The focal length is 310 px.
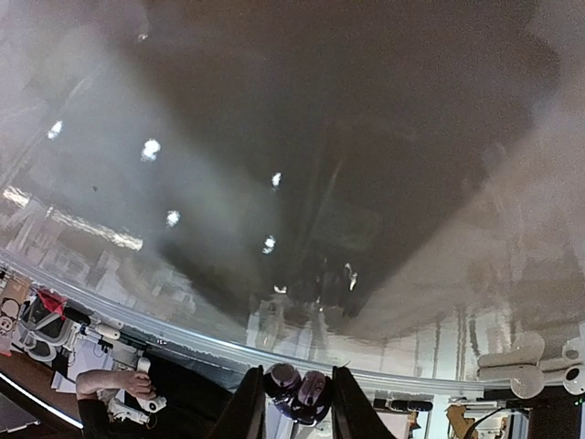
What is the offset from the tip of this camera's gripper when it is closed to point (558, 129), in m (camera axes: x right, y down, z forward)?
(0.022, -0.060, -0.074)

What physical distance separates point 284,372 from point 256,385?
10 millimetres

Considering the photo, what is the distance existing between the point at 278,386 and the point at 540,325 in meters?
0.07

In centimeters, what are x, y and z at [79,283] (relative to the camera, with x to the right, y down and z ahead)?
(-13.7, 4.2, 16.4)

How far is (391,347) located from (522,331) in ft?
0.14

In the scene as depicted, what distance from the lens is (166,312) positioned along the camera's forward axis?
0.14 metres

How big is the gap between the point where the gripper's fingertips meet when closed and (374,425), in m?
0.04

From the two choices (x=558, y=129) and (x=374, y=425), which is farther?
(x=374, y=425)

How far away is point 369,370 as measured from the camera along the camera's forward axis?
153 mm

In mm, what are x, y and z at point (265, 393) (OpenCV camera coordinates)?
(-9, 57, 90)

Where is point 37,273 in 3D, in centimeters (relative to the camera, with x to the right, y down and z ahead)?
(-23.0, 5.0, 21.0)

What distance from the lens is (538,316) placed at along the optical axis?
0.05 m

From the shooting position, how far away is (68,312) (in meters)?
0.49

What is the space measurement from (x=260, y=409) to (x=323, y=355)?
6.1 centimetres

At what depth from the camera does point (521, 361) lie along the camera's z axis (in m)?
0.09

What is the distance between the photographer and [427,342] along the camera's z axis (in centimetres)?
7.8

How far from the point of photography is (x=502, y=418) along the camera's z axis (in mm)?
812

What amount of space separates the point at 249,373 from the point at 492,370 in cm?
9.7

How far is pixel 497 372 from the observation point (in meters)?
0.10

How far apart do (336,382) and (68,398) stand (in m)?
1.82

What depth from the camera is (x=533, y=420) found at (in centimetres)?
20.1
